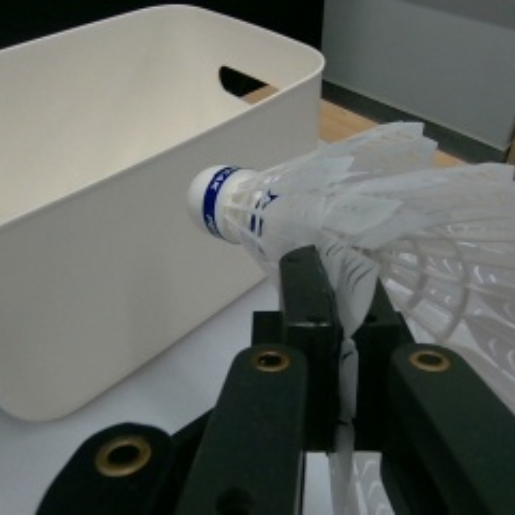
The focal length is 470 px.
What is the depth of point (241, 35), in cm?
33.1
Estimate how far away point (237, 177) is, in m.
0.15
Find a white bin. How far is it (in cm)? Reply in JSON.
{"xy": [13, 164], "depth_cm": 34.0}
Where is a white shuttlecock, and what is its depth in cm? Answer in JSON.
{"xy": [513, 288], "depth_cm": 12.5}
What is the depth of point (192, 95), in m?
0.40
